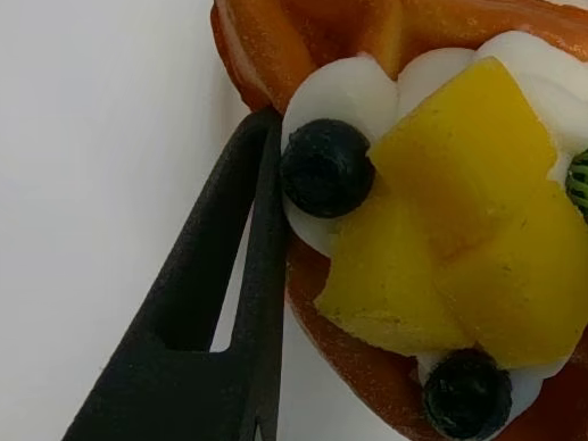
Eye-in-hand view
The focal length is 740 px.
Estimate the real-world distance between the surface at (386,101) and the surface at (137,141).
0.200 m.
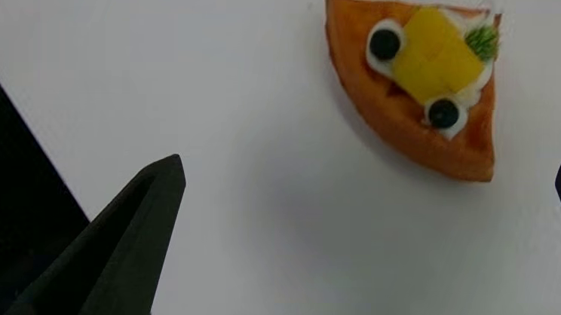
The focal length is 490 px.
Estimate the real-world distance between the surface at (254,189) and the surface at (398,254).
0.081 m.
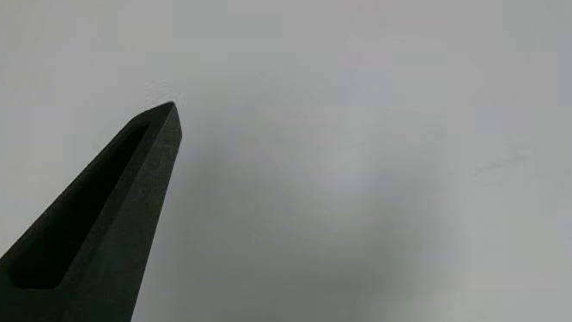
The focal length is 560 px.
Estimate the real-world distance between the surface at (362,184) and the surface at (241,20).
0.113 m.
